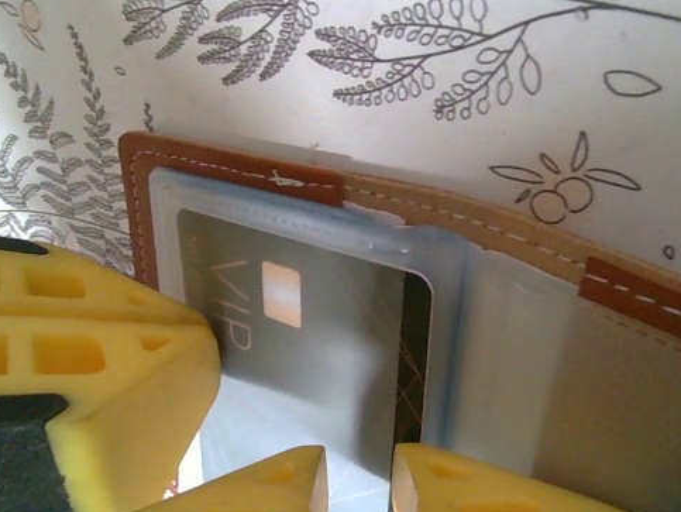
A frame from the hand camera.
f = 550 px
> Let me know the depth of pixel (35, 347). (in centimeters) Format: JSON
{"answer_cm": 8.4}
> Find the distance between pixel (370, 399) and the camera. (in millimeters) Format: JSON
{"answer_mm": 91}
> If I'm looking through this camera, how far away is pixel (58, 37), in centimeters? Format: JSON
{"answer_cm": 13.0}
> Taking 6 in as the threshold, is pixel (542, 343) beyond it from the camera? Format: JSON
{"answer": false}
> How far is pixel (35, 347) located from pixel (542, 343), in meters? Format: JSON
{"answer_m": 0.075}
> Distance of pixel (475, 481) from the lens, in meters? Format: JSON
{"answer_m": 0.074}
